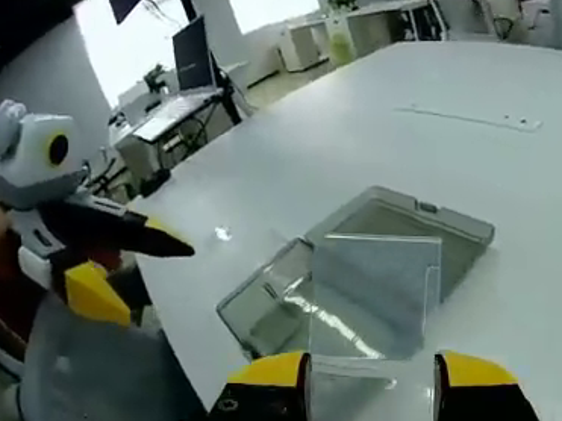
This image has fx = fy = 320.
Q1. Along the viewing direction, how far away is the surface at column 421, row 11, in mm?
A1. 3327mm.

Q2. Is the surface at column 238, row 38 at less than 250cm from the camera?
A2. Nope.

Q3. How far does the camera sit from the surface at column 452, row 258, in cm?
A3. 26.1cm.

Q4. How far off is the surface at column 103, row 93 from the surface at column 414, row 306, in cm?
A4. 469.4cm.

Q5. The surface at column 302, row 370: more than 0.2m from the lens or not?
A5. Nope.

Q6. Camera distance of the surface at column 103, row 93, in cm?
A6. 369.5cm.

